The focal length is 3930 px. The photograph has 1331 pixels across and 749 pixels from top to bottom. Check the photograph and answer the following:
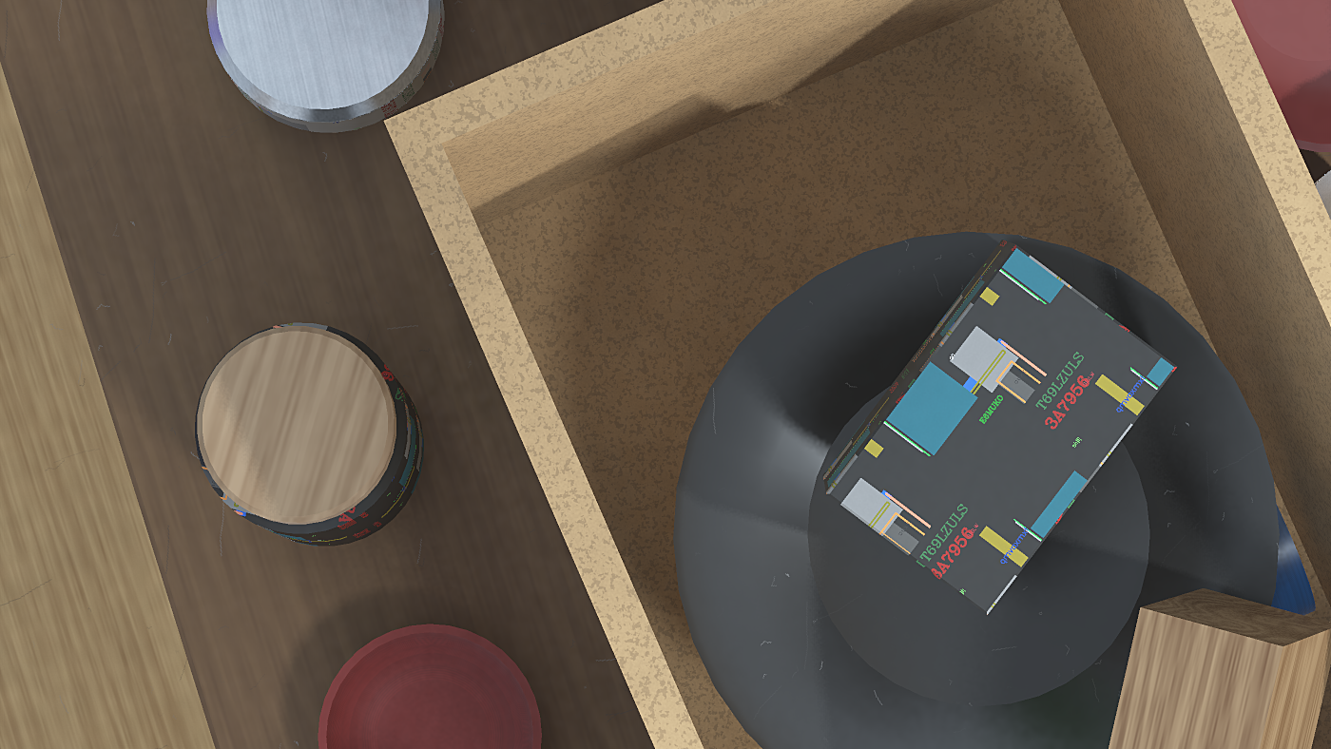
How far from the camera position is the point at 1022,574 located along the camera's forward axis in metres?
1.343

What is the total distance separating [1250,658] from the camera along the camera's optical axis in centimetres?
123.2

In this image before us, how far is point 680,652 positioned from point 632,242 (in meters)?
0.152

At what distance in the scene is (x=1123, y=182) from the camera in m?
1.453

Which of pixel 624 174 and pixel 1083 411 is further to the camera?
pixel 624 174

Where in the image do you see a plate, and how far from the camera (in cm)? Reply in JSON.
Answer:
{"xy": [876, 619], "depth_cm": 135.4}

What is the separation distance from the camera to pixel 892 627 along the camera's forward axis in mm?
1353

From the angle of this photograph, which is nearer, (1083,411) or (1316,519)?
(1083,411)

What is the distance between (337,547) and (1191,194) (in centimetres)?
33.8

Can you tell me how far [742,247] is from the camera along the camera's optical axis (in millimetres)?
1451

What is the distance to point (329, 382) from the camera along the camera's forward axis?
1324mm

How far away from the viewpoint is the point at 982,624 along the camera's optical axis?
4.418 ft

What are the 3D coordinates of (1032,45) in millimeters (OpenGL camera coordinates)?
(136, 122, -1458)

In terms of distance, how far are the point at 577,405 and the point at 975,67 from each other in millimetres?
193

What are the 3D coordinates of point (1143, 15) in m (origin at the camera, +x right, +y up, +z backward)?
(0.160, 0.120, -1.314)

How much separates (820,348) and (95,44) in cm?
30.9

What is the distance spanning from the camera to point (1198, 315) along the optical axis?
1449 mm

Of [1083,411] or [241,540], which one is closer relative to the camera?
[1083,411]
